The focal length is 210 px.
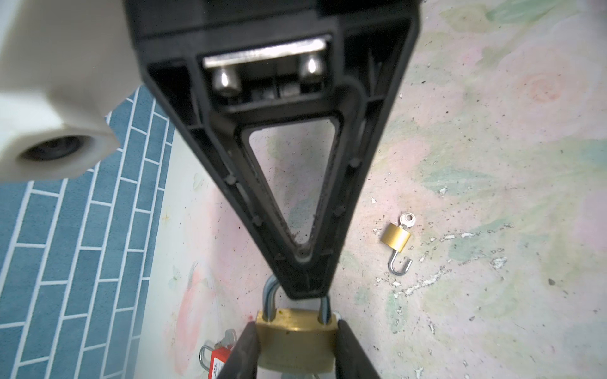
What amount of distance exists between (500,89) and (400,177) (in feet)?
0.343

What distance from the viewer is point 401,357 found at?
192mm

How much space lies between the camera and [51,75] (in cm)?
6.4

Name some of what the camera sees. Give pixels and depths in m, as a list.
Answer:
- small brass padlock (296, 327): 0.087 m

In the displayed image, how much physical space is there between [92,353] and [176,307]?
21.8cm

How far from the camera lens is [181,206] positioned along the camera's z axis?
478 millimetres

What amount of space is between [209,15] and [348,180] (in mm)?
49

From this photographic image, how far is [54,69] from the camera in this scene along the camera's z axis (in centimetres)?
6.3

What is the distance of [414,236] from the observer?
204 mm

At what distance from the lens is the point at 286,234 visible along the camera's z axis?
76mm

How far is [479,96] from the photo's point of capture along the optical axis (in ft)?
0.639

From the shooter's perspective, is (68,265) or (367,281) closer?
(367,281)

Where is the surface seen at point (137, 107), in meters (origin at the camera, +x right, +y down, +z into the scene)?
(-0.400, -0.238, 0.541)

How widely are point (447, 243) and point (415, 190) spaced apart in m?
0.053

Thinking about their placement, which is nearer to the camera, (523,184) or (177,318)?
(523,184)

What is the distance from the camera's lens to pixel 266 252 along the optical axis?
7.2cm

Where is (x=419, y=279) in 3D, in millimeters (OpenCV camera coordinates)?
(114, 62, 195)

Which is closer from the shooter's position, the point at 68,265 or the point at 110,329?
the point at 68,265
